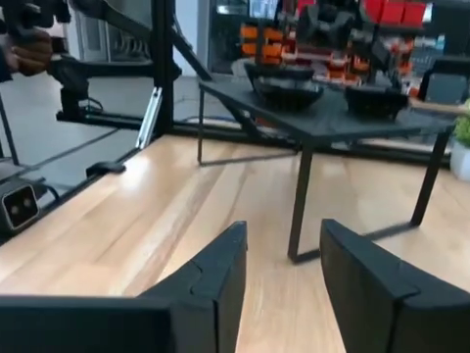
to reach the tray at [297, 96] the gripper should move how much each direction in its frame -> Right 4.8cm; up 1.2cm; forward 31.2cm.
